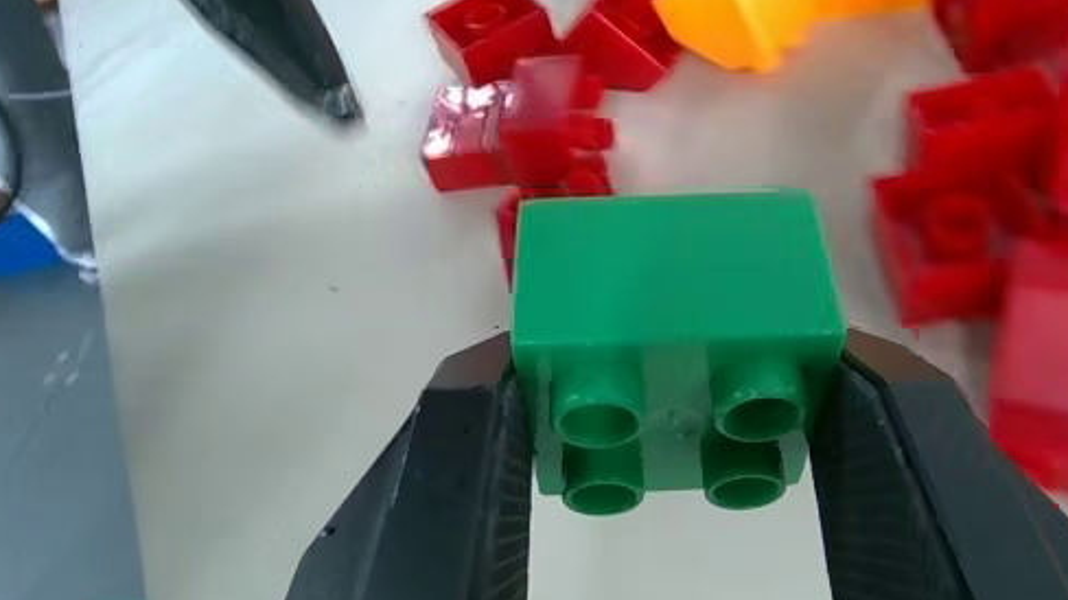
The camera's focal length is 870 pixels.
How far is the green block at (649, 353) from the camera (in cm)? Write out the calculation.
True size ≈ 3.2 cm
Edges: (516, 359), (844, 346)
Apparent size = sqrt((844 - 516)^2 + (359 - 346)^2) = 328 px
Depth = focal length * true size / apparent size = 870 * 3.2 / 328 = 8.5 cm
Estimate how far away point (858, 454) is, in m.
0.079
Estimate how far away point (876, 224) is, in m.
0.199
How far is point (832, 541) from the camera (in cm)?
8.9
